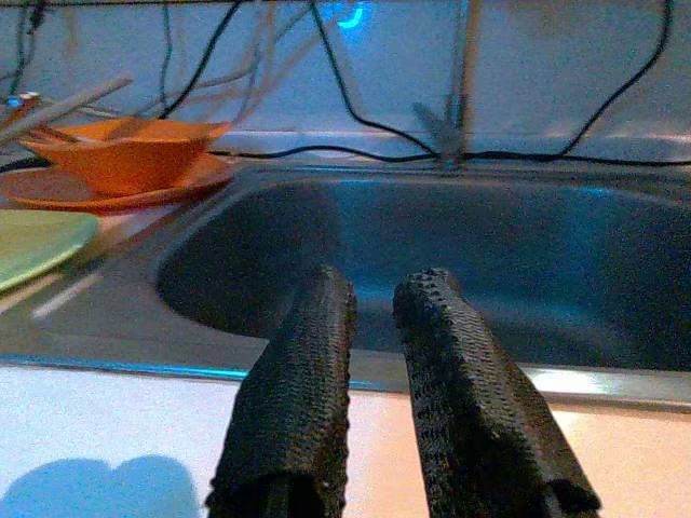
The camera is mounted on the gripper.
Between pixel x=532, y=117 and the basin located at x=454, y=259, what's the distance? Use m.
around 0.198 m

farther from camera: pixel x=70, y=394 than the basin located at x=454, y=259?
no

What's the camera depth reading for pixel x=484, y=108? Use m.
around 0.519 m

